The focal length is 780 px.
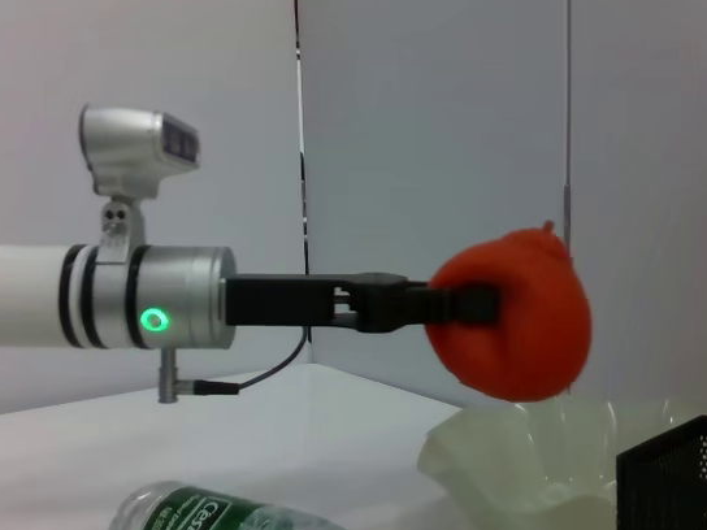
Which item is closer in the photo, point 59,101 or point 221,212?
point 59,101

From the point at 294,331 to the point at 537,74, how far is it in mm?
461

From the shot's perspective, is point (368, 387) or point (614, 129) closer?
point (614, 129)

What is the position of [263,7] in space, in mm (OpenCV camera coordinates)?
(-104, -299, 923)

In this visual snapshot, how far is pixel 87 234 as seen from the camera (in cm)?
84.7

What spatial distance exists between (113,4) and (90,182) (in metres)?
0.188

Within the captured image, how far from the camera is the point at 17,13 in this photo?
79.5 centimetres

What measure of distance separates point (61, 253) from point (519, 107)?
1.335 feet

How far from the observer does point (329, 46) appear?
35.40 inches

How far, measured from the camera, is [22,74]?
0.803 metres

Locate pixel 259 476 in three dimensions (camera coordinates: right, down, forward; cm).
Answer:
(-7.1, 16.0, 59.6)

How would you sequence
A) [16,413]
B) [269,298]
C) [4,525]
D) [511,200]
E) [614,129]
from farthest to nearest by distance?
[16,413] > [511,200] > [614,129] > [4,525] > [269,298]

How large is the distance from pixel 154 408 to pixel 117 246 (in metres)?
0.412

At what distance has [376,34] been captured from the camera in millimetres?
827

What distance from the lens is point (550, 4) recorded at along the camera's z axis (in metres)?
0.639

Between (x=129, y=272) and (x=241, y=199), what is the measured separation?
0.516m

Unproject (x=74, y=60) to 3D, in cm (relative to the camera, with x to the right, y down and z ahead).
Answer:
(-28.8, -21.1, 82.6)

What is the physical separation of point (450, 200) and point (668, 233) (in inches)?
9.18

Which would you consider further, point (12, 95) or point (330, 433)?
point (12, 95)

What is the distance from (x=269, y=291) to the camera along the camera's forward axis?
1.383 feet

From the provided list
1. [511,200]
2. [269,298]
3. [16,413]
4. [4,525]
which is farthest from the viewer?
[16,413]

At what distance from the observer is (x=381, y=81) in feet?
2.709

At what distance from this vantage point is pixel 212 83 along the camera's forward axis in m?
0.900
